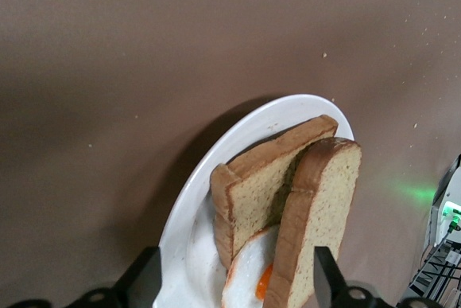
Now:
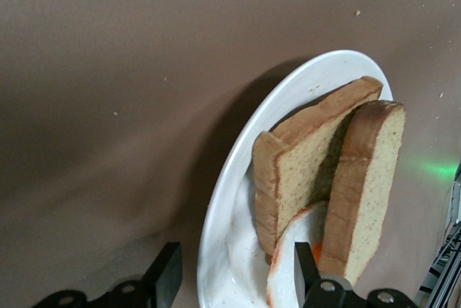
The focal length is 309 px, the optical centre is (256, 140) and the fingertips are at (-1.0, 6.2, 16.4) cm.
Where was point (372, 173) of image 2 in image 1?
[319, 203]
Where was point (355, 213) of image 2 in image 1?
[301, 239]
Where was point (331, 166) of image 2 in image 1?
[287, 194]
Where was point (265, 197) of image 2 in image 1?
[222, 220]
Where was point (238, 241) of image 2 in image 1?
[199, 256]
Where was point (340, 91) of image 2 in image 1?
[298, 128]
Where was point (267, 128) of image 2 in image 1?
[225, 160]
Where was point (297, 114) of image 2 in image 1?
[254, 148]
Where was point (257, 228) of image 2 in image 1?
[217, 245]
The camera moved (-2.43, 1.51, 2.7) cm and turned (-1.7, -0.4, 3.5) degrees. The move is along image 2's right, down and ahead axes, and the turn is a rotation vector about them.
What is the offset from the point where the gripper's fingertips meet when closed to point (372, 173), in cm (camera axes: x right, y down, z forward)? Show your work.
Match in image 1: (319, 203)
Lens distortion: small
Corrected for the turn = (319, 203) rotated by (1.7, 0.4, -3.5) degrees = (324, 190)
Disparity in x = 324 - 372 = -48 px
Pixels from centre = 324 - 256 = 68 px
Depth = (focal length * move right - pixels from centre * move ahead) / disparity = (309 * (-2.43) - 68 * 2.7) / (-48) = (-750.87 - 183.6) / (-48) = -934.47 / (-48) = 19.5 cm
Right of the camera = (x - centre x) * depth / focal length = (372 - 256) * 19.5 / 309 = 7.3 cm
Down from the camera = (y - centre y) * depth / focal length = (173 - 140) * 19.5 / 309 = 2.1 cm
Offset = (right, down, depth) - fingertips = (7.3, 2.1, 19.5) - (-1.0, 6.2, 16.4) = (8.3, -4.1, 3.1) cm
Would the fingertips close on that exact spot? no
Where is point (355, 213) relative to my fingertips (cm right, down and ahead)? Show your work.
Match in image 1: (301, 239)
Lens distortion: small
Corrected for the turn = (301, 239) rotated by (1.7, 0.4, -3.5) degrees = (308, 226)
Disparity in x = 308 - 355 = -47 px
Pixels from centre = 308 - 256 = 52 px
Depth = (focal length * move right - pixels from centre * move ahead) / disparity = (309 * (-2.43) - 52 * 2.7) / (-47) = (-750.87 - 140.4) / (-47) = -891.27 / (-47) = 19.0 cm
Right of the camera = (x - centre x) * depth / focal length = (355 - 256) * 19.0 / 309 = 6.1 cm
Down from the camera = (y - centre y) * depth / focal length = (213 - 140) * 19.0 / 309 = 4.5 cm
Offset = (right, down, depth) - fingertips = (6.1, 4.5, 19.0) - (-1.0, 6.2, 16.4) = (7.1, -1.7, 2.6) cm
Would the fingertips close on that exact spot? no
